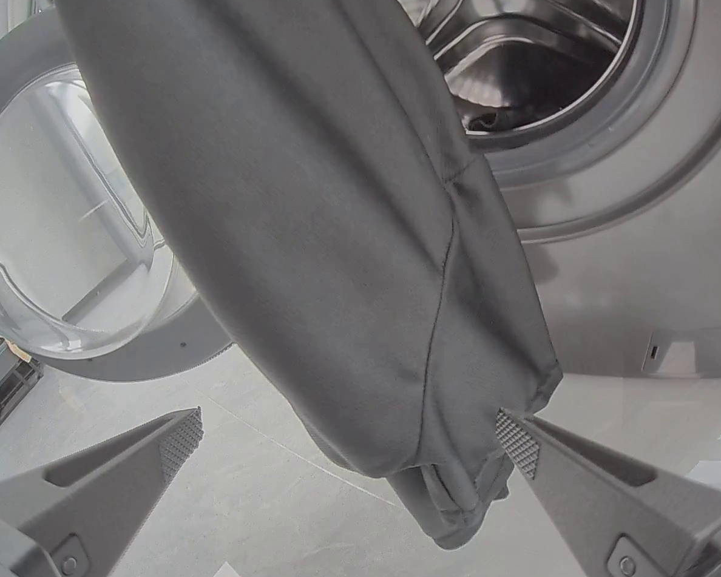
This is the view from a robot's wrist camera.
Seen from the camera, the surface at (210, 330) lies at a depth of 35.0 centimeters.
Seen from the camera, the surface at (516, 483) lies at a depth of 32.5 centimeters.
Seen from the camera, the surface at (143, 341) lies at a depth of 32.2 centimeters.
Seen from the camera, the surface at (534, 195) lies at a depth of 25.9 centimeters.
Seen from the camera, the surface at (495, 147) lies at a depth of 27.5 centimeters.
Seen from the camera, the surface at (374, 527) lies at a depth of 35.4 centimeters.
